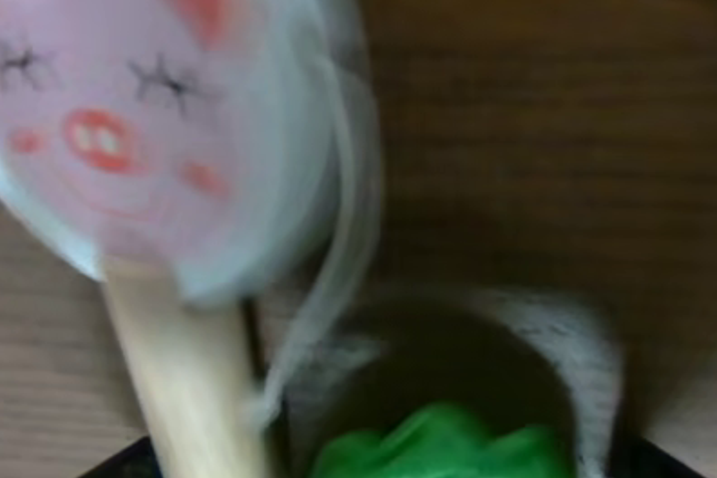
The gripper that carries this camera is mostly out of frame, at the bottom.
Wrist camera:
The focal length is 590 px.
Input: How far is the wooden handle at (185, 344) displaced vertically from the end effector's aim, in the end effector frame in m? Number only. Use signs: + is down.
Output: -0.024
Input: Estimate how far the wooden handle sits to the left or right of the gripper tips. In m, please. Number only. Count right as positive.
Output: -0.028
